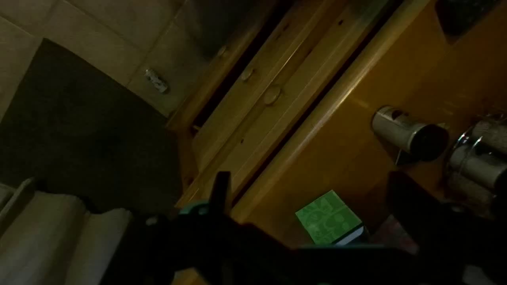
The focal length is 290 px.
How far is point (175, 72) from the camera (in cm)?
97.7
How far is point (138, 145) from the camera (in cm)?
104.1
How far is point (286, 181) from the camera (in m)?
0.424
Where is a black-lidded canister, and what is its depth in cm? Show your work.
Location: (398, 126)
Opposite edges: (372, 117), (444, 149)
Size in pixels = sqrt((444 - 372)^2 + (149 - 117)^2) = 79 px
Real size ≈ 10.0 cm
Depth = focal length * real size / size in pixels = 290 * 10.0 / 79 = 36.7 cm
